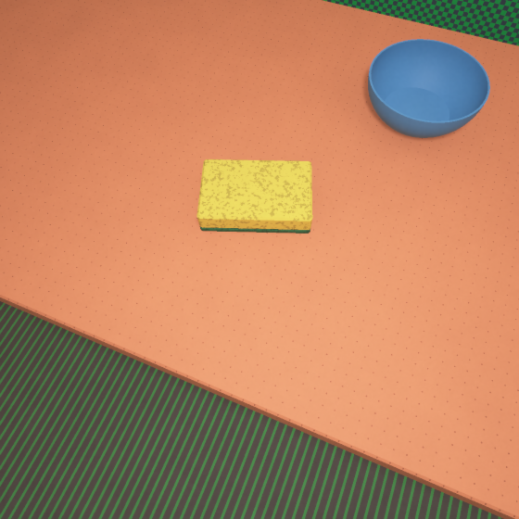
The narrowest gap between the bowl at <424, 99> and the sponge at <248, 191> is 4 inches.
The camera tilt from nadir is 27°.
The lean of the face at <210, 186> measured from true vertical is 90°.
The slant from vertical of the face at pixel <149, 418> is 90°.
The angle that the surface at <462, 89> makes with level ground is 58°.
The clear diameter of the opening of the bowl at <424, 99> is 5 inches.
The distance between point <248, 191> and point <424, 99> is 9 inches.
